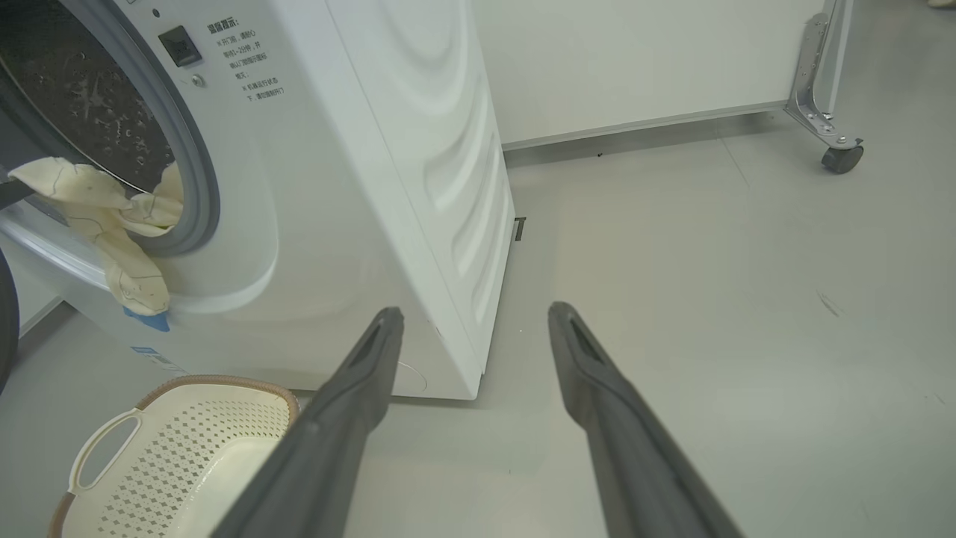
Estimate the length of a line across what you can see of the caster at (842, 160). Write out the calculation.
Real size ≈ 6.7 cm
Opposite edges: (821, 162), (860, 159)
Size in the image = √((860 − 821)² + (162 − 159)²) = 39 px
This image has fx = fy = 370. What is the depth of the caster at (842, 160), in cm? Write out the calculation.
Depth = focal length × real size / size in the image = 370 × 6.7 / 39 = 63.6 cm
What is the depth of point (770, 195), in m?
0.670
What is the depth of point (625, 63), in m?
0.761
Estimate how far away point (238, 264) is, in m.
0.398
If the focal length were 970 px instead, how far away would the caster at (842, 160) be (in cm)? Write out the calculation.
Depth = focal length × real size / size in the image = 970 × 6.7 / 39 = 166.6 cm
